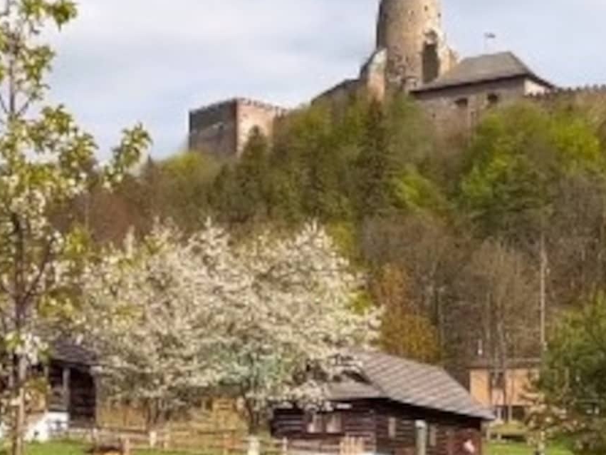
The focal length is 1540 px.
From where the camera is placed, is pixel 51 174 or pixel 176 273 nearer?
pixel 51 174

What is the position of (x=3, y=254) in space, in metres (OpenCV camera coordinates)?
(-1.87, 0.17, 9.57)

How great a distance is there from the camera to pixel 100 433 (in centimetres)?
5049

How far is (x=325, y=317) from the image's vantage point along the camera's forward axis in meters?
63.3

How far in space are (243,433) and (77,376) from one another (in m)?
6.98

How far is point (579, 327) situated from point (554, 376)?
2.89 metres

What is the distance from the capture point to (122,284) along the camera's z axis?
996 cm

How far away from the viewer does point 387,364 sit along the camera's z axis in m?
63.8

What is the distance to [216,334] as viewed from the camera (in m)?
60.8

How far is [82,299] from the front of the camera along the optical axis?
9.81 meters

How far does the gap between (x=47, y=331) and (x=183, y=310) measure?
5117 centimetres

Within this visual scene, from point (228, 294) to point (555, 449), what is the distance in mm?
22544

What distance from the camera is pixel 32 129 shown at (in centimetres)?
952

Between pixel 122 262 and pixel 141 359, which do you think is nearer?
pixel 122 262

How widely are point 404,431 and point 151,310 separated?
11.6m

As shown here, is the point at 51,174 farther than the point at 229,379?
No

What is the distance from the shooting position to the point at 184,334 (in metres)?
60.0

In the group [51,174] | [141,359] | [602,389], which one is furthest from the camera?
[141,359]

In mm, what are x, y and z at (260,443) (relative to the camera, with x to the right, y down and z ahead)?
(-1433, 7353, 52522)

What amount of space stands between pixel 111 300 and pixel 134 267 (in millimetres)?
275

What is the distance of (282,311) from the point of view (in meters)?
62.3

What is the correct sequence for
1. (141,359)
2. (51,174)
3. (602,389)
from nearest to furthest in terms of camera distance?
(51,174)
(602,389)
(141,359)

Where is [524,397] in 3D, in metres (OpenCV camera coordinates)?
(11.06, 8.50, 77.48)
